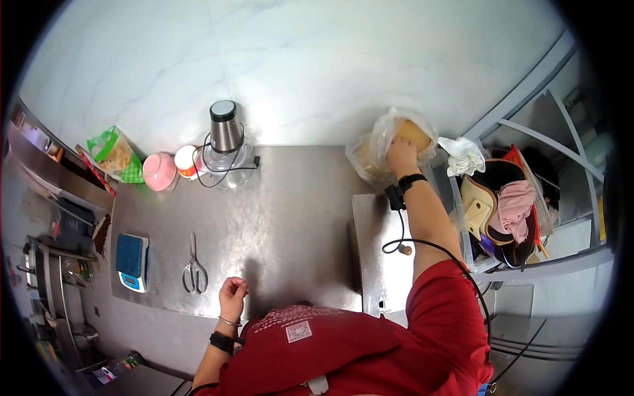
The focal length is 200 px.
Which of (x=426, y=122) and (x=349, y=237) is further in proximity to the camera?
(x=349, y=237)

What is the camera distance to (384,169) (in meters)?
0.569

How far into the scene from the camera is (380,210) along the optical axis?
1.884 feet

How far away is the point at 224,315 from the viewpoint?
0.384 m

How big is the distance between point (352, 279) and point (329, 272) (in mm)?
82

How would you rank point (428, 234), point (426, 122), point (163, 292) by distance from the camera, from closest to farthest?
point (428, 234) < point (426, 122) < point (163, 292)

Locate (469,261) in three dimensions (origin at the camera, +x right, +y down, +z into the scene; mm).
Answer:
(432, 161, 407)

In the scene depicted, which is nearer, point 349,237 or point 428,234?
point 428,234

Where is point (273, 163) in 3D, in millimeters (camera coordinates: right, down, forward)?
(-124, -133, 686)

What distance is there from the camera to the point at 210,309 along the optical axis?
1.768 feet

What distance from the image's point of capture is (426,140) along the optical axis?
503 millimetres

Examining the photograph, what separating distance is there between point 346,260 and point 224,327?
429mm

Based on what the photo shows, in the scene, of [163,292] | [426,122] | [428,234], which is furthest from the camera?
[163,292]

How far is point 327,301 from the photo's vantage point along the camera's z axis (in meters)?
0.584

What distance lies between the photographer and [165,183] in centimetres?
62.4

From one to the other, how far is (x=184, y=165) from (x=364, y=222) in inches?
24.01

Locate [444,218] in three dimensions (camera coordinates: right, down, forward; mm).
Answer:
(244, 31, 309)

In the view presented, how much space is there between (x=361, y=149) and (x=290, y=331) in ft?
1.741

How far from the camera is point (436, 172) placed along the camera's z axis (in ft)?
1.942

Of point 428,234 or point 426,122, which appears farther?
point 426,122

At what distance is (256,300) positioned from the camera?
58.0 cm

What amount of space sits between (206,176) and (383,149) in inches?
22.52

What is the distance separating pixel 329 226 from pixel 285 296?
0.268m
